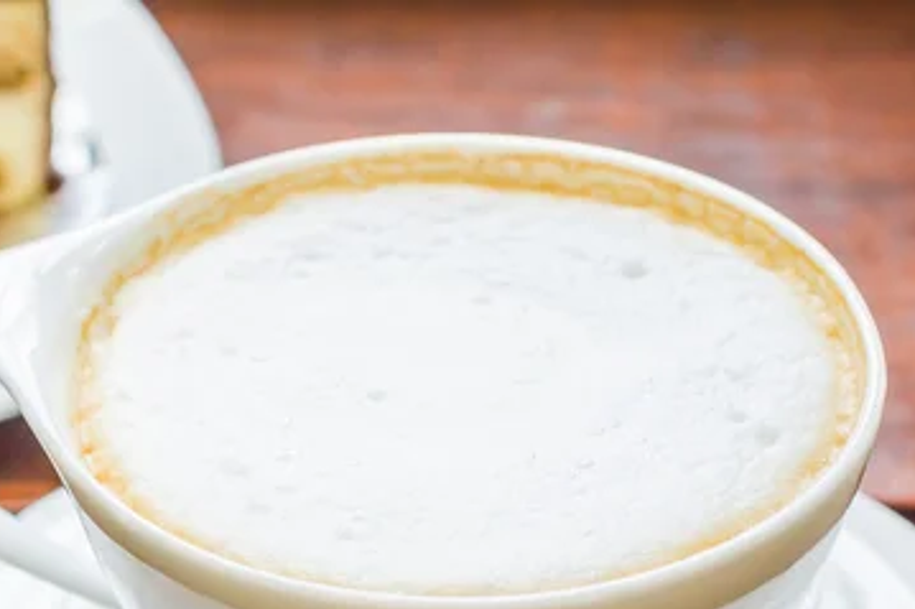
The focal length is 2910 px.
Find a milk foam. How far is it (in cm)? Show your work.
Location: (460, 391)
Edge pixels: (77, 391), (834, 391)
Size in pixels = 834 - 77 = 757 px
Actual size ≈ 9.0 cm
Depth = focal length · actual size / size in pixels = 2910 · 9.0 / 757 = 34.6 cm
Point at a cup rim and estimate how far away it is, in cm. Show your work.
Location: (457, 607)
Edge pixels: (44, 431), (878, 416)
Size in pixels = √((878 - 44)² + (431 - 416)²) = 834 px
Actual size ≈ 9.1 cm
Depth = focal length · actual size / size in pixels = 2910 · 9.1 / 834 = 31.8 cm
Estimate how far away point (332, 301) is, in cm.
36.5
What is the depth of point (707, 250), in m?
0.371
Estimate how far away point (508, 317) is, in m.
0.360
